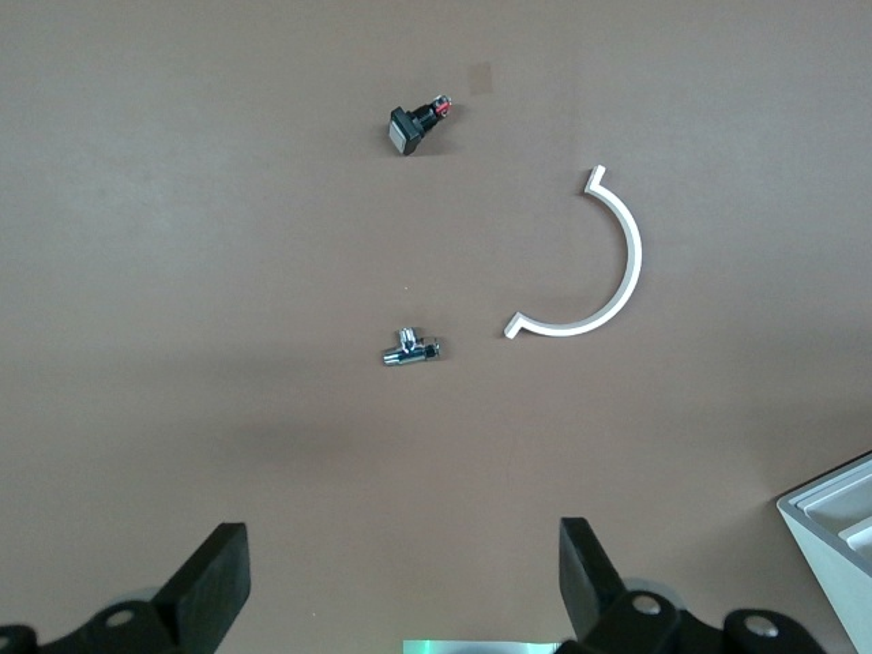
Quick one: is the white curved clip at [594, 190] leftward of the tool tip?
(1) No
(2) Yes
(1) No
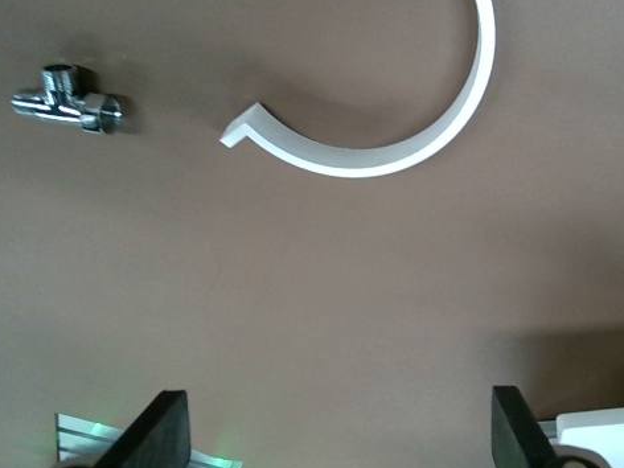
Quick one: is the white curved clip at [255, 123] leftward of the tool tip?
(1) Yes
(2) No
(1) Yes
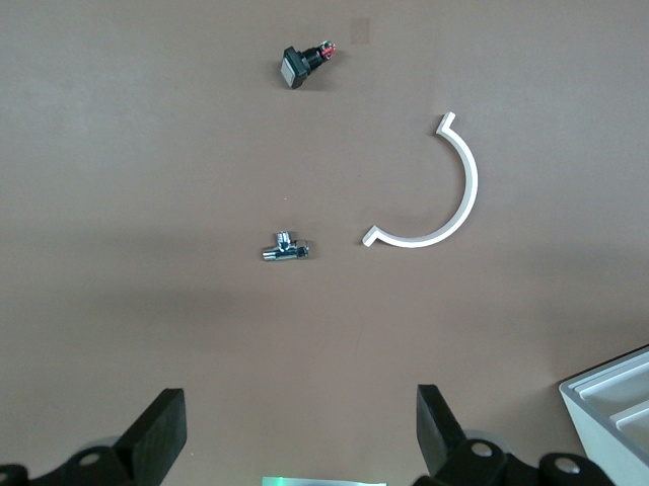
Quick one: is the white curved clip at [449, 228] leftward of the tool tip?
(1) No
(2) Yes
(1) No
